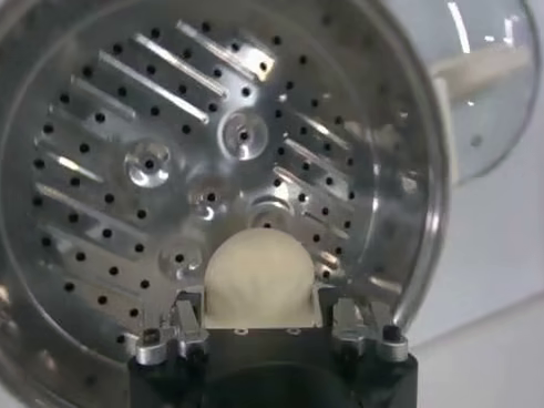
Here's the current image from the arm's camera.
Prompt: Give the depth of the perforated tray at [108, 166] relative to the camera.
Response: Depth: 244 mm.

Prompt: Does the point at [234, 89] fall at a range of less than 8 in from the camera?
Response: No.

